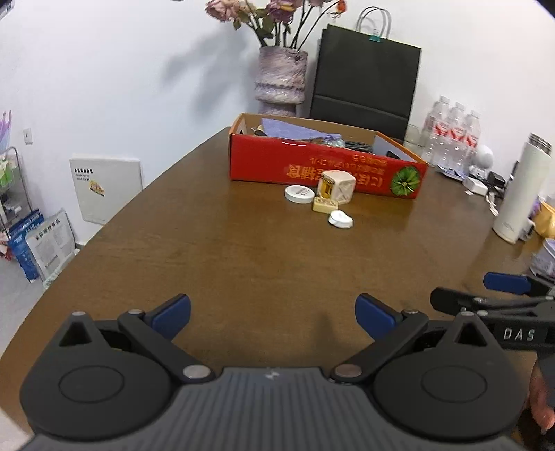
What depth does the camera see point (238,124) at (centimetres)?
Depth: 43.2 centimetres.
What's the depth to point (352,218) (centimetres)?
32.7 centimetres or so.
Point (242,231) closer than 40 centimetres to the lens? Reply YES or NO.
YES
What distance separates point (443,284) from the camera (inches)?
9.2 inches, roughly.
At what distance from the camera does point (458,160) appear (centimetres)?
The camera is 64.4 centimetres from point (458,160).
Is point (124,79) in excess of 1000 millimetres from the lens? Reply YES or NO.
NO
